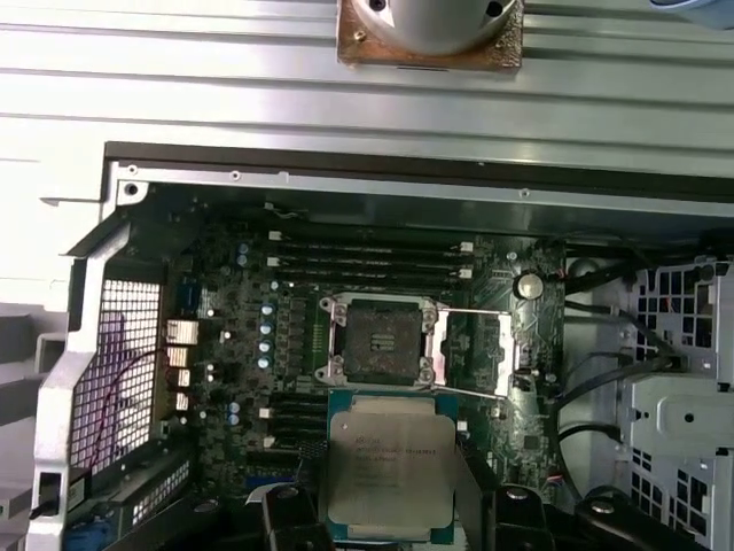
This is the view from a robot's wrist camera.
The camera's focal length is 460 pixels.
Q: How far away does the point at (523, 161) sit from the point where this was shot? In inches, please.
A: Relative to the camera, the point at (523, 161) sits at a depth of 15 in.
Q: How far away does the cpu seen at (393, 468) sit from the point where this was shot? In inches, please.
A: Relative to the camera, the cpu seen at (393, 468) sits at a depth of 6 in.
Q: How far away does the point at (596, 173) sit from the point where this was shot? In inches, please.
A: Relative to the camera, the point at (596, 173) sits at a depth of 8 in.
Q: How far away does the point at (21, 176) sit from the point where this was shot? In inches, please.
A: Relative to the camera, the point at (21, 176) sits at a depth of 15 in.
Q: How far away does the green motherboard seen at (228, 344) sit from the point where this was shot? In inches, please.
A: Relative to the camera, the green motherboard seen at (228, 344) sits at a depth of 14 in.
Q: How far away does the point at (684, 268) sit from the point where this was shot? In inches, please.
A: Relative to the camera, the point at (684, 268) sits at a depth of 12 in.
